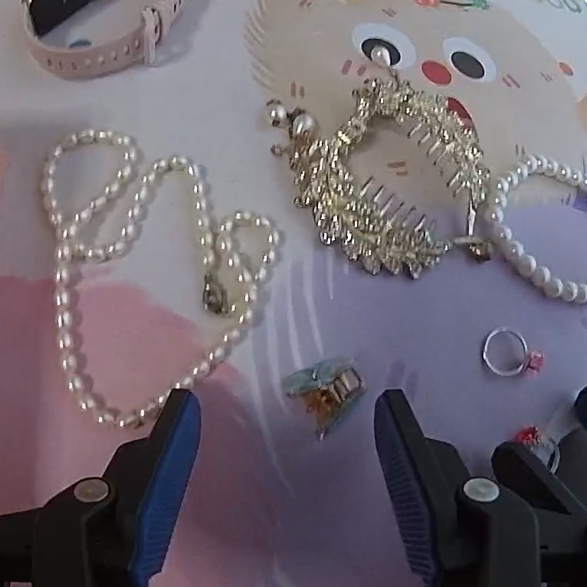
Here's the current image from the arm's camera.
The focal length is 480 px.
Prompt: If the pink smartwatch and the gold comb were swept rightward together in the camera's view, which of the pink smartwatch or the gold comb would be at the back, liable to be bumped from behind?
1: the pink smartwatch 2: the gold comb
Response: 1

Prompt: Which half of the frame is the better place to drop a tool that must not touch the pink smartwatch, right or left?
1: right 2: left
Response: 1

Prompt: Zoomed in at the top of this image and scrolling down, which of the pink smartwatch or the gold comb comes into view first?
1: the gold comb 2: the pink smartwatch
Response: 2

